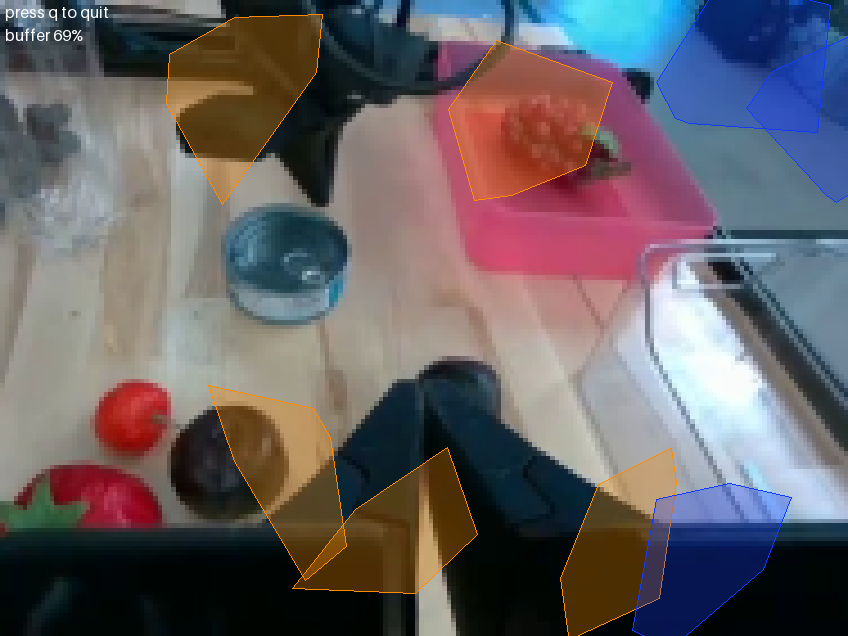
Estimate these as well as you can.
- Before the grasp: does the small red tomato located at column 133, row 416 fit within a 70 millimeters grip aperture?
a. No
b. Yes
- b
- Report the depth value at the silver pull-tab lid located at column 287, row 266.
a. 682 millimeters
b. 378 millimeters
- b
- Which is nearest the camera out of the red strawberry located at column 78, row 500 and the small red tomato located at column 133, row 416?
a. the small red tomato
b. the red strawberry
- b
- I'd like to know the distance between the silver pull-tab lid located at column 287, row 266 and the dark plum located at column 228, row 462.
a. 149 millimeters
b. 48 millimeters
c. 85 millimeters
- a
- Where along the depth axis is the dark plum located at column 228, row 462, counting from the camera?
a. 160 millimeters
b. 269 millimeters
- b
